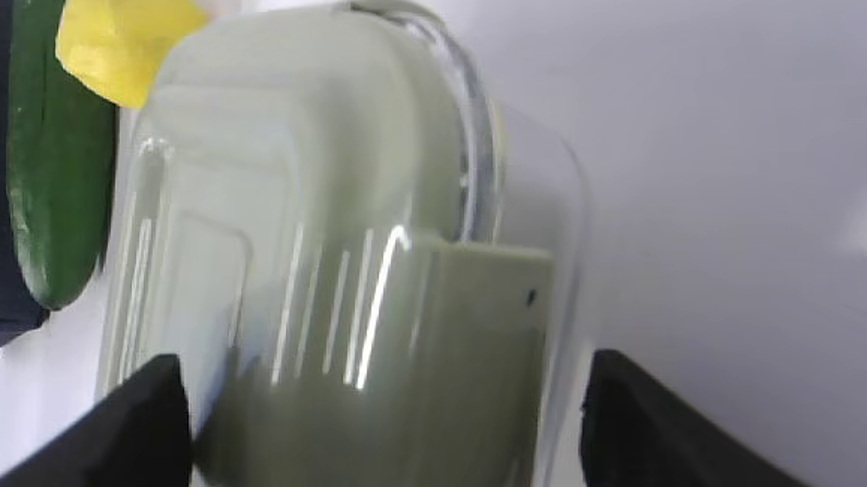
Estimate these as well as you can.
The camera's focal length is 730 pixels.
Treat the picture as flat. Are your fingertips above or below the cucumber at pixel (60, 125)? below
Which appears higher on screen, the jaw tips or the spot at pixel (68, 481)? the jaw tips
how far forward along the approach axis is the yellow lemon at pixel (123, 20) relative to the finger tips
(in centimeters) 17.4 centimeters
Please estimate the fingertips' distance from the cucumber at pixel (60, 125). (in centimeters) 27.5 centimeters
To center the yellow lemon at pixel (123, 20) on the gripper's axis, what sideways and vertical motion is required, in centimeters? left 8.8 centimeters; up 3.9 centimeters
